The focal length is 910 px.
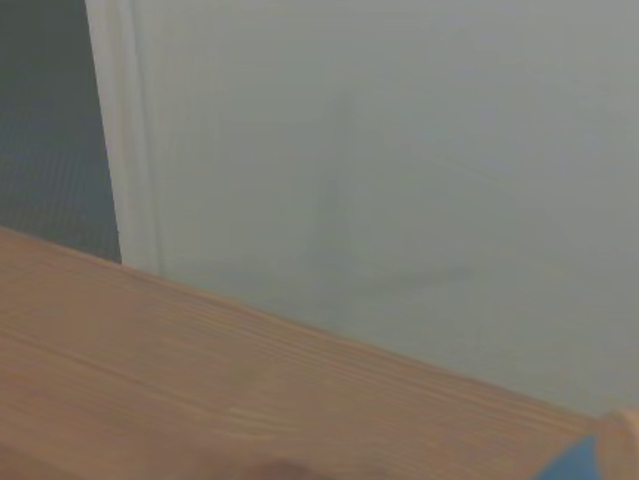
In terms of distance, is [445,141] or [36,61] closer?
[445,141]

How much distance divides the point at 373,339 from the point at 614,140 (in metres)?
0.324

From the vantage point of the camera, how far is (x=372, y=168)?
79.5 cm

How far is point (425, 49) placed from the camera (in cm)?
71.6

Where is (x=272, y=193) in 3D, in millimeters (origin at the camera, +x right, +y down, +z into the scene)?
(-45, -44, 867)

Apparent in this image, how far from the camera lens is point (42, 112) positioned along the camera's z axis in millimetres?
2147

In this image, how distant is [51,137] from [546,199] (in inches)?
60.68

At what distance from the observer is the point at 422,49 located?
0.717 meters

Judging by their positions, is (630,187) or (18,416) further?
(630,187)

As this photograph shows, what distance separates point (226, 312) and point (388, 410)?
10.6cm

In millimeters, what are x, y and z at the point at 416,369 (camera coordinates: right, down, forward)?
(47, 63, 441)

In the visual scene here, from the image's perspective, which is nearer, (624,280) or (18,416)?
(18,416)

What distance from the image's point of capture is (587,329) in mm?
770

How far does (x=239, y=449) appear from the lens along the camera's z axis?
0.398m

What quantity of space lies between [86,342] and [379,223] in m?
0.409

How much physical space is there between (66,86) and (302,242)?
155.6cm

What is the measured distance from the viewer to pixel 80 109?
2.160m

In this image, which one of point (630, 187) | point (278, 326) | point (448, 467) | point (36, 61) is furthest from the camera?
point (36, 61)

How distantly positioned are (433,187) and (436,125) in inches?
2.29

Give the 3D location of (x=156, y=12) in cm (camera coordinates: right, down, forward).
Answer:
(-14.7, -20.7, 82.8)

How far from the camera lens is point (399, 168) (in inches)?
30.76

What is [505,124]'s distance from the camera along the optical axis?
2.340 ft

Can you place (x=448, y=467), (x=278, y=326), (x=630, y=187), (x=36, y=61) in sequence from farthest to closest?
(x=36, y=61) → (x=630, y=187) → (x=278, y=326) → (x=448, y=467)
